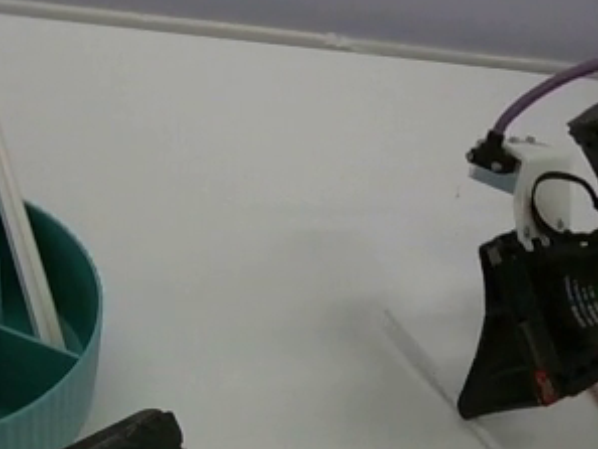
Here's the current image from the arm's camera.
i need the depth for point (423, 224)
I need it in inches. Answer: 24.8 in
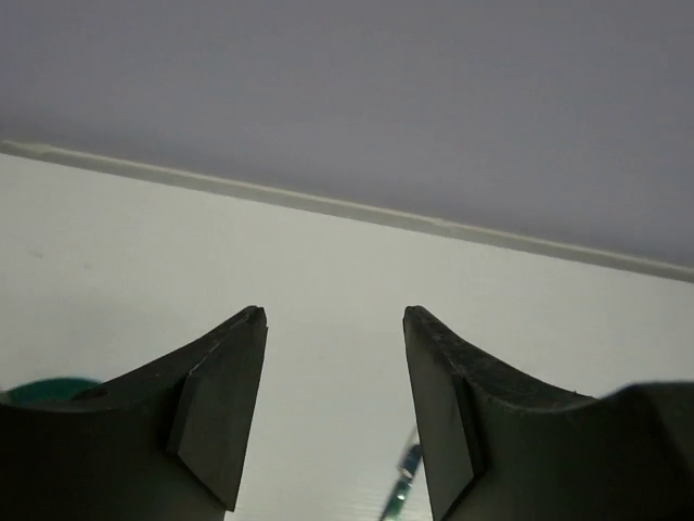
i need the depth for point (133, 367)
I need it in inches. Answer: 16.2 in
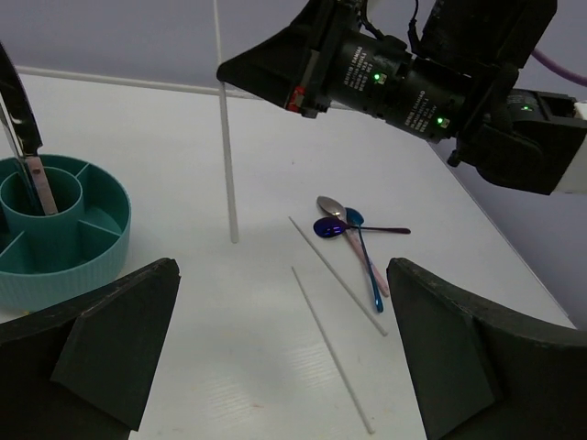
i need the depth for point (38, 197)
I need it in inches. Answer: 13.1 in
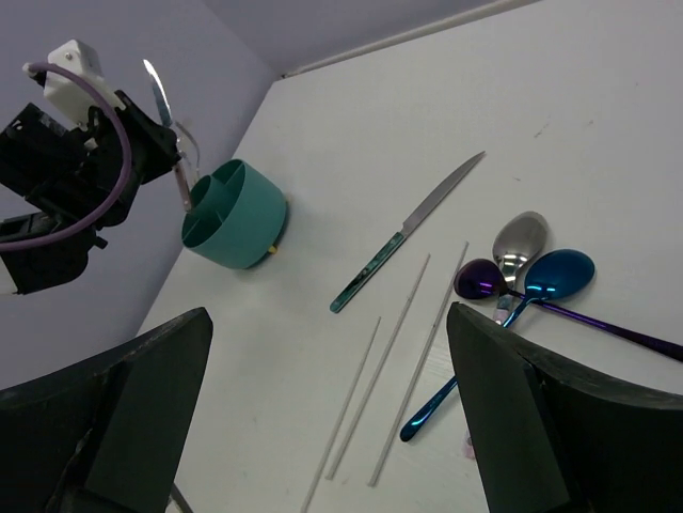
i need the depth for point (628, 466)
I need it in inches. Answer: 2.2 in
